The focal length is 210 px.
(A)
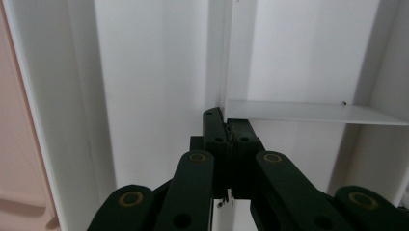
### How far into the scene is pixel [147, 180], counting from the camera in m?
0.164 m

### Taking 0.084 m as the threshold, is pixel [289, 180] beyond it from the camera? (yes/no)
no

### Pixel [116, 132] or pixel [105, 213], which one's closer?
pixel [105, 213]

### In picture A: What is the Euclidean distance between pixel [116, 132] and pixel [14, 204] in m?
0.094 m

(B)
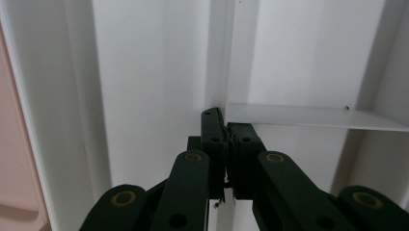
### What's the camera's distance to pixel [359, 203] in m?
0.053 m

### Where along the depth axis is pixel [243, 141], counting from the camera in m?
0.078 m

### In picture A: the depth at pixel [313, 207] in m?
0.050 m

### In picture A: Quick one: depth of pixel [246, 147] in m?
0.076 m

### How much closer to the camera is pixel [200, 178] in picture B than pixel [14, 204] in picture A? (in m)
0.090 m

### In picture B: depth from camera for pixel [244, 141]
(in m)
0.078 m

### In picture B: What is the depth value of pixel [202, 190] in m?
0.057 m

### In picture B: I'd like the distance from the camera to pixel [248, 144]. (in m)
0.075 m

